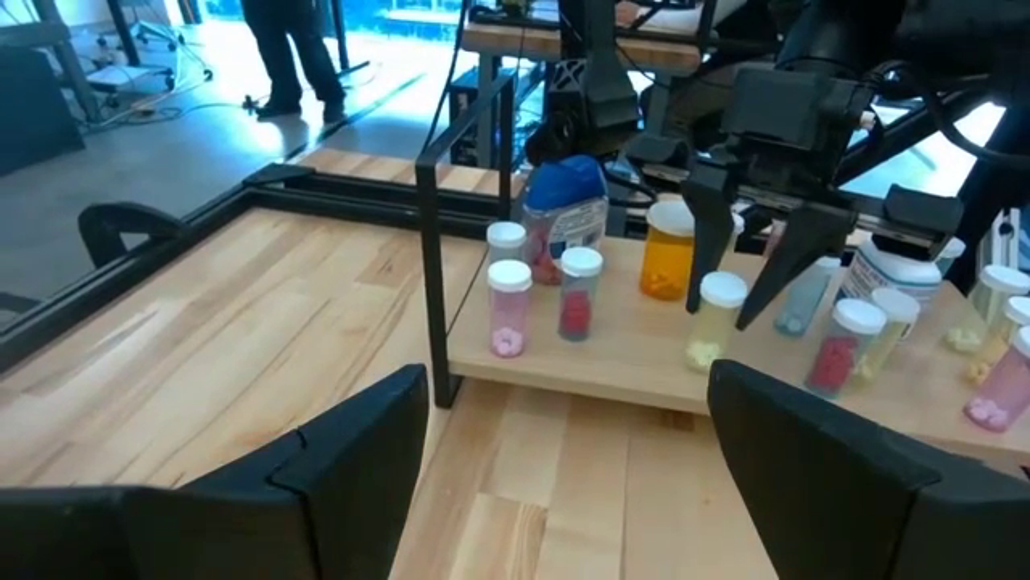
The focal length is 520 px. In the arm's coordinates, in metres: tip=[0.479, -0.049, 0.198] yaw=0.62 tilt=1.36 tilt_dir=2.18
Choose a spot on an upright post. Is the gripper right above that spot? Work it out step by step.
Upright post: pixel (432, 242)
Where the gripper would land: below the picture
Offset right in the picture ≈ -0.056 m
Offset up in the picture ≈ 0.180 m
Picture right, in the arm's axes = (cos(yaw), sin(yaw)) = (cos(0.62), sin(0.62)) = (0.814, 0.581)
Picture up, in the arm's axes = (-sin(yaw), cos(yaw)) = (-0.581, 0.814)
Move = offset right × picture right + offset up × picture up = -0.056 × (0.814, 0.581) + 0.180 × (-0.581, 0.814) = (-0.150, 0.114) m
Goal = tip + move = (0.479, -0.049) + (-0.150, 0.114) = (0.329, 0.065) m
Length of the move = √((-0.150)² + 0.114²) = 0.188 m
Lined up (within 0.02 m)? 0.188 ≥ 0.02, so no
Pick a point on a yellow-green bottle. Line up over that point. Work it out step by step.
Yellow-green bottle: pixel (708, 342)
Where the gripper would land: below the picture
Offset right in the picture ≈ 0.117 m
Offset up in the picture ≈ 0.182 m
Picture right, in the arm's axes = (cos(yaw), sin(yaw)) = (cos(0.62), sin(0.62)) = (0.814, 0.581)
Picture up, in the arm's axes = (-sin(yaw), cos(yaw)) = (-0.581, 0.814)
Move = offset right × picture right + offset up × picture up = 0.117 × (0.814, 0.581) + 0.182 × (-0.581, 0.814) = (-0.011, 0.216) m
Goal = tip + move = (0.479, -0.049) + (-0.011, 0.216) = (0.468, 0.167) m
Length of the move = √((-0.011)² + 0.216²) = 0.216 m
Lined up before moving (within 0.02 m)? 0.216 ≥ 0.02, so no
